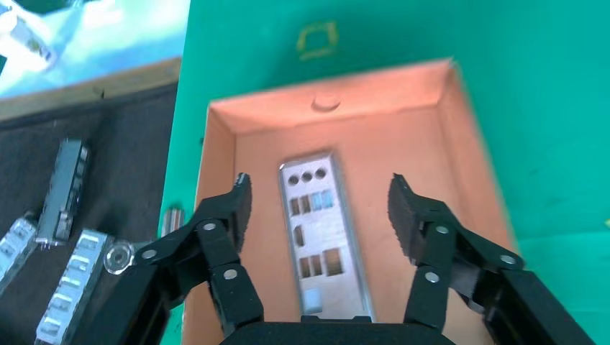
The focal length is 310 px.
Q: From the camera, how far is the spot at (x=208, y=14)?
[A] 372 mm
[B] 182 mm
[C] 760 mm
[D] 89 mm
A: A
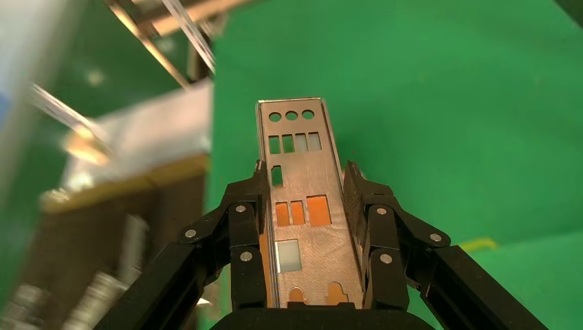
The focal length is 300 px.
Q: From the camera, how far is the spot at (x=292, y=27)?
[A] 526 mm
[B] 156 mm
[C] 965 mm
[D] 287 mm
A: A
